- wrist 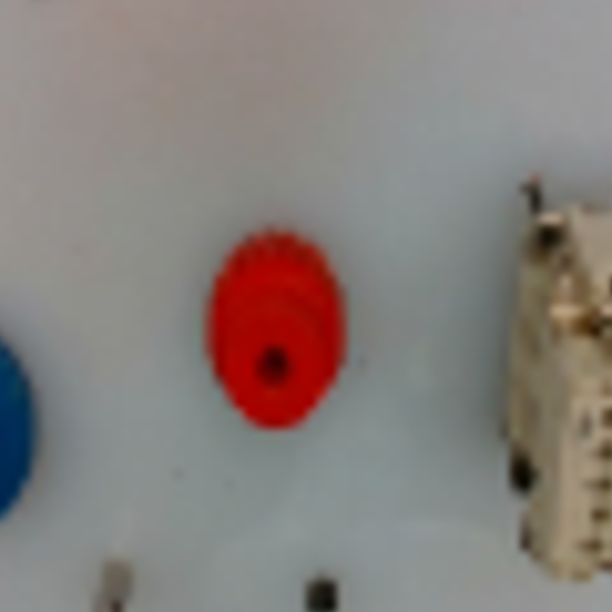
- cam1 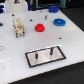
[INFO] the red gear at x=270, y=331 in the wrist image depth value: 32 centimetres.
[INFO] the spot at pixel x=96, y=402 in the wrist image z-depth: 37 centimetres.
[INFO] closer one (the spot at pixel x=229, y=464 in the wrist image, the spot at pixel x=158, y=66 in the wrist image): The spot at pixel x=158, y=66 in the wrist image.
